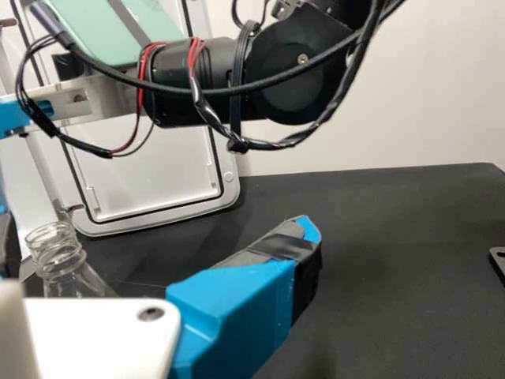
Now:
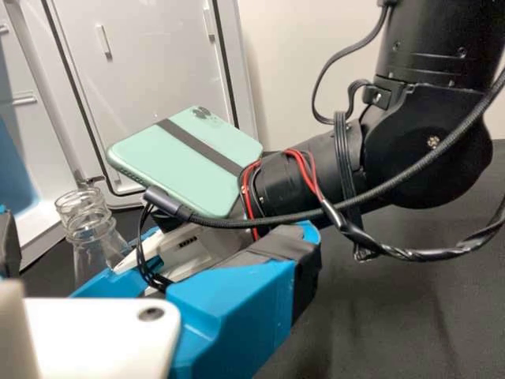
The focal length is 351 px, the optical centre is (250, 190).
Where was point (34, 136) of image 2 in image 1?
[13, 166]
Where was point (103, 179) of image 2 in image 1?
[83, 207]
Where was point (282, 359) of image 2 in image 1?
out of view
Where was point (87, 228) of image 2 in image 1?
[57, 262]
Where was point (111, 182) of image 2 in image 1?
[91, 210]
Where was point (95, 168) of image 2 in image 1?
[73, 196]
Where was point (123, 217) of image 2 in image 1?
[103, 244]
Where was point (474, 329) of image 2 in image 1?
[435, 355]
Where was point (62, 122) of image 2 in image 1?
[42, 152]
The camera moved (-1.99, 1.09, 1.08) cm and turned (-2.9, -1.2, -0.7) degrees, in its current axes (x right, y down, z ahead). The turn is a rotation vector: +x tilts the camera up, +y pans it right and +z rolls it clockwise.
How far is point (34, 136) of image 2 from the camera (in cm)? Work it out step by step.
In image 1: (13, 166)
Lens distortion: too large to triangulate
Depth by eye ≈ 47.3 cm
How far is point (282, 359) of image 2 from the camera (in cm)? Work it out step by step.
In image 1: out of view, so can't triangulate
Depth by eye ≈ 26.3 cm
